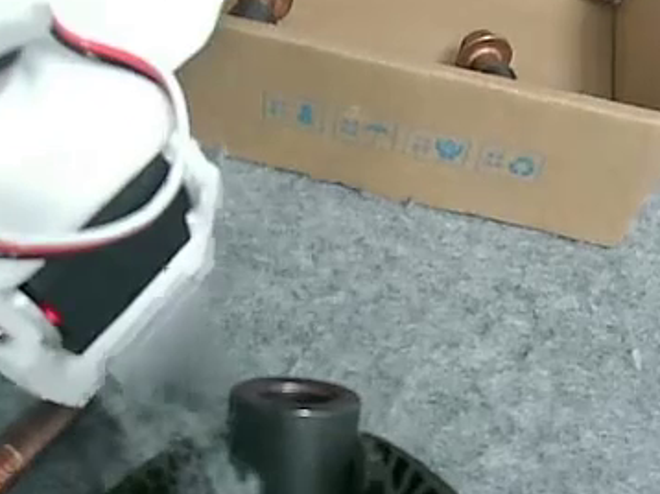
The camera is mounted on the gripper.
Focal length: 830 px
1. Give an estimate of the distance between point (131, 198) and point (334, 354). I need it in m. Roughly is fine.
0.10 metres
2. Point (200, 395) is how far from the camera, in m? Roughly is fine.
0.21 metres
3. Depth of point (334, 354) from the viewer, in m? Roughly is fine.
0.23 metres
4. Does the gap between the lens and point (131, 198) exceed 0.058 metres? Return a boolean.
true
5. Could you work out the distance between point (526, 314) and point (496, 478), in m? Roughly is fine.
0.06 metres
